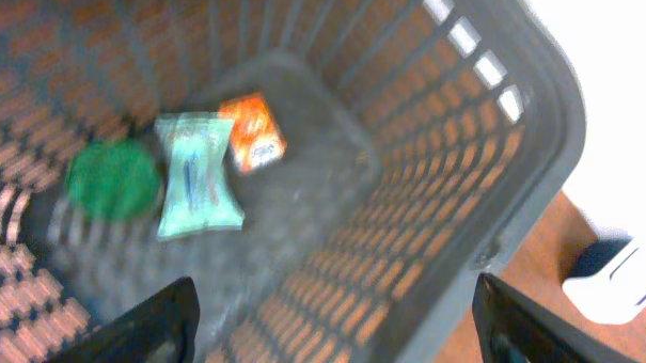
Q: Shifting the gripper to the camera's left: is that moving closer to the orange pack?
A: yes
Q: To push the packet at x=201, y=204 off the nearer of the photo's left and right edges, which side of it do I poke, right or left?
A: right
